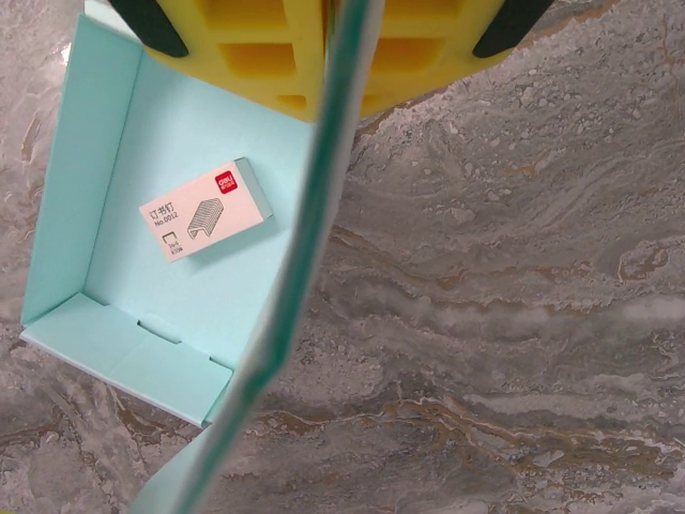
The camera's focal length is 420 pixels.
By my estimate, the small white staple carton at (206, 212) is 192 millimetres from the camera.
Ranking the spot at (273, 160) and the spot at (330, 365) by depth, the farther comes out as the spot at (330, 365).
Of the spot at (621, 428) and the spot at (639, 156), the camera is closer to the spot at (639, 156).
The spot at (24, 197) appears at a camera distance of 226 millimetres.
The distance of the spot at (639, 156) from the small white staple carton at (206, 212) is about 192 millimetres.
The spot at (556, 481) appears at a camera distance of 229 millimetres.
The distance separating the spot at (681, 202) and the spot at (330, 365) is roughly 181 millimetres.
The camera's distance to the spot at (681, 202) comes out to 182 millimetres.
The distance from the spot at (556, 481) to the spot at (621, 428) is 46 millimetres.
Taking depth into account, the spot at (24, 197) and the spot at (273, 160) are 144 millimetres apart.
